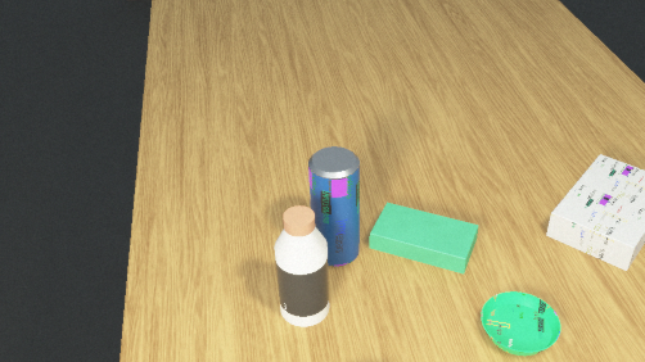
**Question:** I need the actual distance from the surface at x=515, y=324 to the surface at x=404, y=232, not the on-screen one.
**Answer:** approx. 16 centimetres

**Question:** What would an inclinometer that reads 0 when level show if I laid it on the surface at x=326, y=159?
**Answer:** approx. 0 degrees

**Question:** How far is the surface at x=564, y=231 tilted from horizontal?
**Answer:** approx. 90 degrees

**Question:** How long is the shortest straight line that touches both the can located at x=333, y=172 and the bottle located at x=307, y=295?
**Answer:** approx. 4 centimetres

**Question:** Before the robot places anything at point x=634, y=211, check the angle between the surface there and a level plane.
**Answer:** approx. 0 degrees

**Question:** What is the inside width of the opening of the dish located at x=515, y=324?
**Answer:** approx. 7 centimetres

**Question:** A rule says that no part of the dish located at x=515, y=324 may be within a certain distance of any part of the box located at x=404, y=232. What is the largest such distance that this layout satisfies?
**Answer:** approx. 5 centimetres

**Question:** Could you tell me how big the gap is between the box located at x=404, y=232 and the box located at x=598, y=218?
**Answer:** approx. 8 centimetres

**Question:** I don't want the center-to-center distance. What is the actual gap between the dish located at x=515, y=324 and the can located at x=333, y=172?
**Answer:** approx. 15 centimetres

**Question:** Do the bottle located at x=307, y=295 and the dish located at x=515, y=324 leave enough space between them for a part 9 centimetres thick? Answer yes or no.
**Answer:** yes

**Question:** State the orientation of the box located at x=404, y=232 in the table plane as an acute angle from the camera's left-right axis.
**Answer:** approx. 23 degrees

